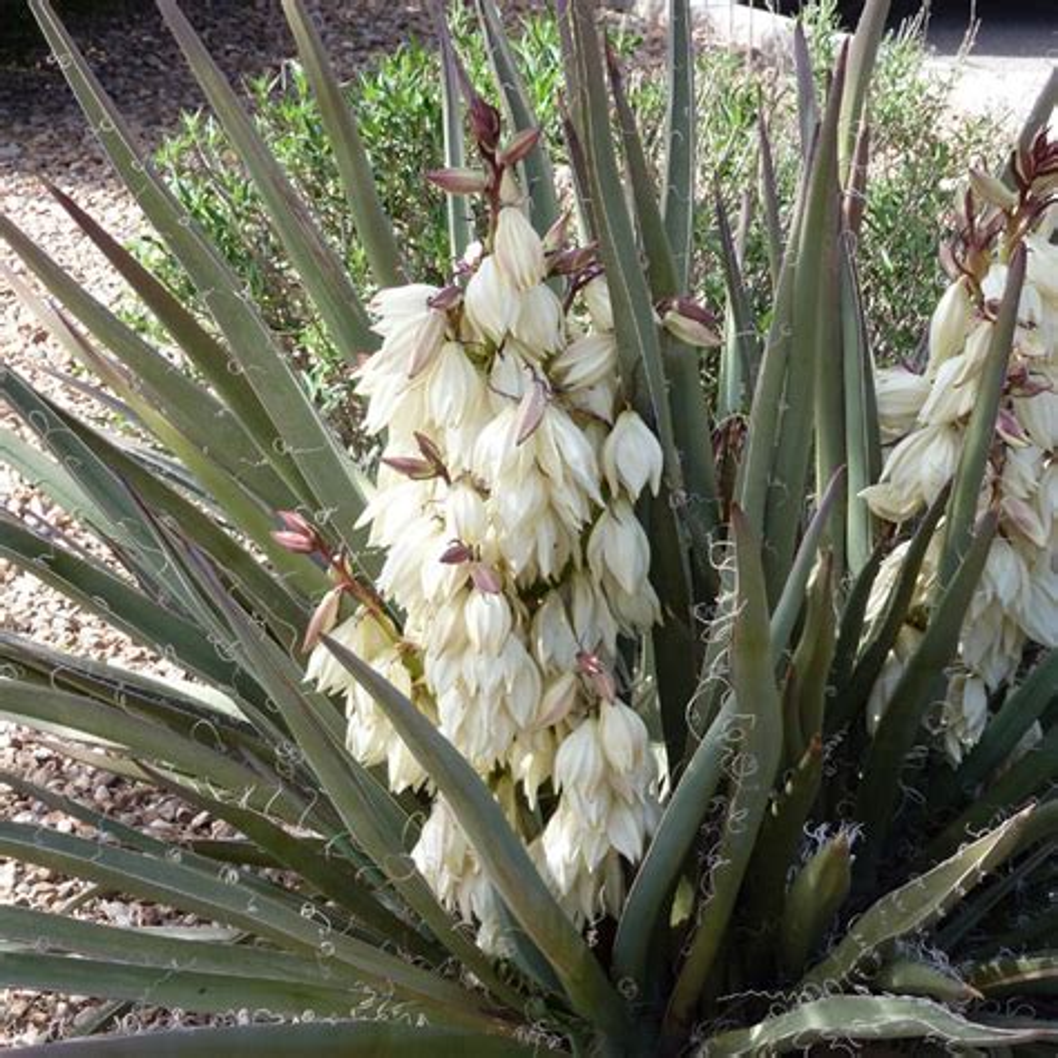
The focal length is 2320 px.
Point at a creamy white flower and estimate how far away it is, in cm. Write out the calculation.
Pixel: (916, 474)
Edge pixels: (878, 514), (954, 429)
Size in pixels = √((954 - 878)² + (514 - 429)²) = 114 px
Real size ≈ 7.1 cm
Distance from the camera = focal length · real size / size in pixels = 2320 · 7.1 / 114 = 144.5 cm
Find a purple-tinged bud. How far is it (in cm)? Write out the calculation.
Pixel: (458, 181)
Edge pixels: (427, 177), (487, 184)
Size in pixels = √((487 - 427)² + (184 - 177)²) = 60 px
Real size ≈ 3.4 cm
Distance from the camera = focal length · real size / size in pixels = 2320 · 3.4 / 60 = 131.5 cm
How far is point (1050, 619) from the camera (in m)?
1.452
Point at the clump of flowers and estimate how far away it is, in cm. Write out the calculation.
Pixel: (507, 554)
Edge pixels: (481, 106), (501, 943)
Size in pixels = √((501 - 481)² + (943 - 106)²) = 837 px
Real size ≈ 48.3 cm
Distance from the camera = focal length · real size / size in pixels = 2320 · 48.3 / 837 = 133.9 cm
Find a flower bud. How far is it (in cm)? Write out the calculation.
Pixel: (632, 456)
Edge pixels: (626, 411), (637, 498)
Size in pixels = √((637 - 626)² + (498 - 411)²) = 88 px
Real size ≈ 5.0 cm
Distance from the camera = focal length · real size / size in pixels = 2320 · 5.0 / 88 = 131.8 cm
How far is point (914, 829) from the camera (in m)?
1.675
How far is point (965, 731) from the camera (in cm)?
153.9
